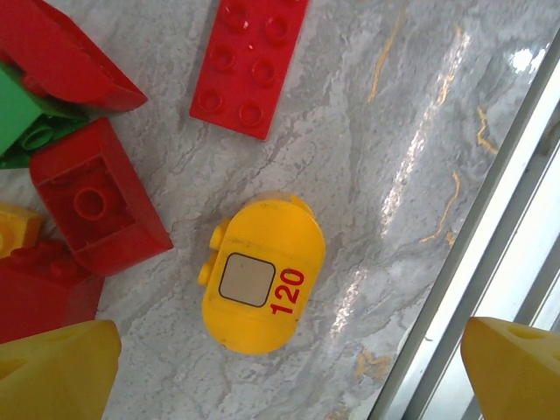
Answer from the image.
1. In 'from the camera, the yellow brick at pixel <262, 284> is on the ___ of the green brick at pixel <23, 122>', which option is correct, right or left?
right
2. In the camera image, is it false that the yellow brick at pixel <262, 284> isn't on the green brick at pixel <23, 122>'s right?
yes
